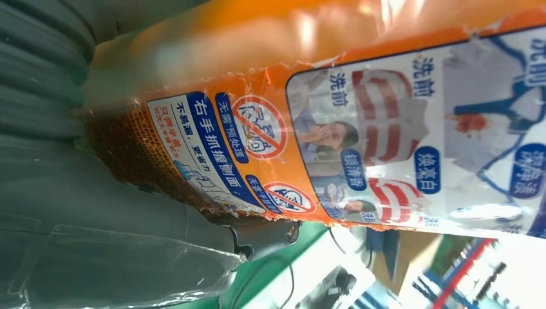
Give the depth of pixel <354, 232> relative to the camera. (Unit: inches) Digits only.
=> 29.2
